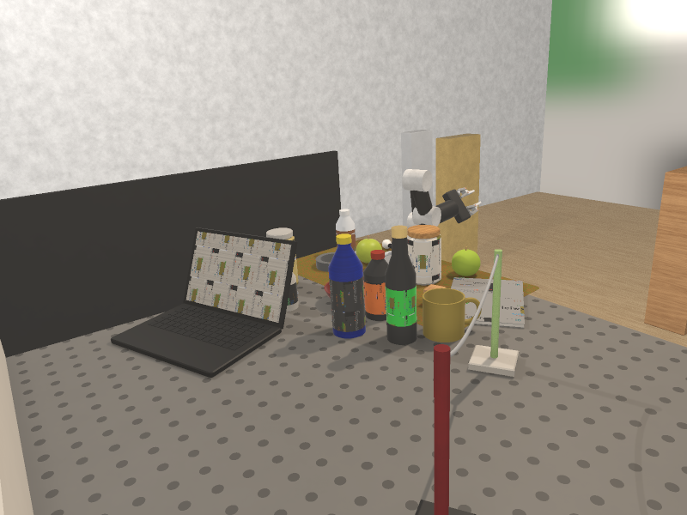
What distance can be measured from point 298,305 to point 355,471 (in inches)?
22.40

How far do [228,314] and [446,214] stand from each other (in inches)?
28.58

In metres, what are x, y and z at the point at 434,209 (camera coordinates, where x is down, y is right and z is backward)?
(-0.130, 0.243, -1.392)

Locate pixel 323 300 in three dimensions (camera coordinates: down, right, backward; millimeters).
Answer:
(104, -49, -1248)

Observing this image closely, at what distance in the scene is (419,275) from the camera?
4.237 feet

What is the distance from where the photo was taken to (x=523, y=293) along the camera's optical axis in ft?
3.993

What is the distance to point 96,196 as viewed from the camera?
4.384 feet

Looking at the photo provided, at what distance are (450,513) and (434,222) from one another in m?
0.902

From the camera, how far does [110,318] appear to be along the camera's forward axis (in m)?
1.427

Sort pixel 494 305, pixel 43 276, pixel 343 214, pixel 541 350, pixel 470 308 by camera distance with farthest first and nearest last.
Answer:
pixel 343 214, pixel 43 276, pixel 470 308, pixel 541 350, pixel 494 305

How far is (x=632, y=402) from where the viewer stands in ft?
2.631

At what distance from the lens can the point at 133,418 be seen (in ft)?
2.754

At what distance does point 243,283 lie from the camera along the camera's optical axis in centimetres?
116.0

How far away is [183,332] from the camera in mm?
1098

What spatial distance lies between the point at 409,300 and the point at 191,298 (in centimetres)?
54.7

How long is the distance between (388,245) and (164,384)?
0.835 m

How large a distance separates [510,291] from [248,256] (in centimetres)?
61.1

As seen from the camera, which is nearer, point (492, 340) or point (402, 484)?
point (402, 484)

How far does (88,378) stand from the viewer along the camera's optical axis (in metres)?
0.965

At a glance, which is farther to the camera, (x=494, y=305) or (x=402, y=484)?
(x=494, y=305)

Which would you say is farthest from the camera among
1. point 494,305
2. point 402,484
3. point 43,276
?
point 43,276

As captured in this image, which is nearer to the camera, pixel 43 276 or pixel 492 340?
pixel 492 340

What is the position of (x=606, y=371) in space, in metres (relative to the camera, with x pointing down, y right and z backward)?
(0.195, 0.451, -0.890)
